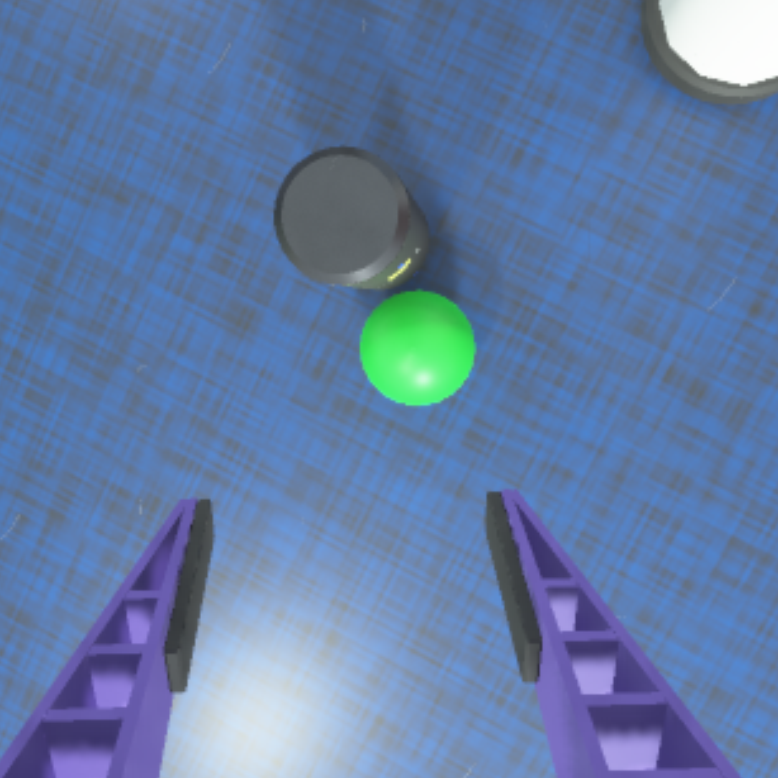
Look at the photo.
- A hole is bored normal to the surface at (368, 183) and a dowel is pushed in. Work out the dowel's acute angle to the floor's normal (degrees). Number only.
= 1
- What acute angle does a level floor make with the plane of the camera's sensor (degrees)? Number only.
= 8
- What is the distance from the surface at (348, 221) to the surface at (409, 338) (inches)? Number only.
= 4
